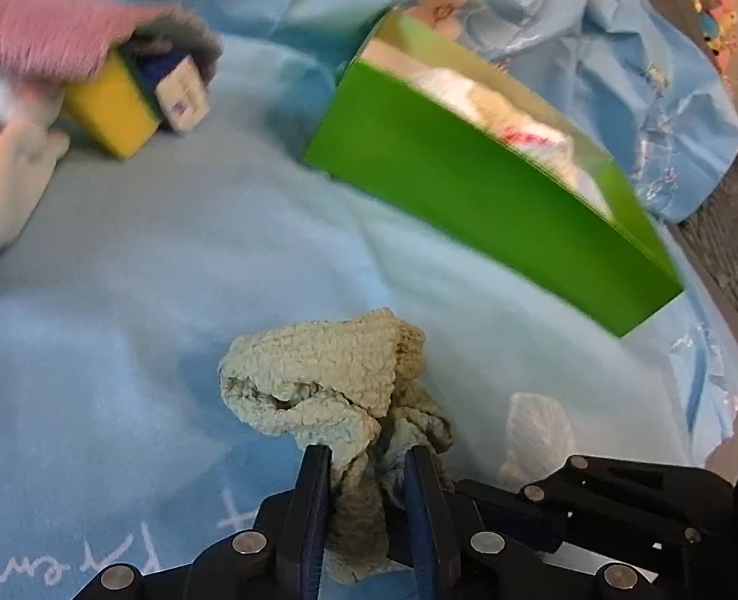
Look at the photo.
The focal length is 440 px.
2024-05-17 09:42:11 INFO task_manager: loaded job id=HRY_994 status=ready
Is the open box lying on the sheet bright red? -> No, it's green.
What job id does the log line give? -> HRY_994
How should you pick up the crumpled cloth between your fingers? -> Pinch a fold firmly, then lift.
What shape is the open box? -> Long and rectangular.
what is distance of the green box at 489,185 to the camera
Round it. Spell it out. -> twenty-three centimetres
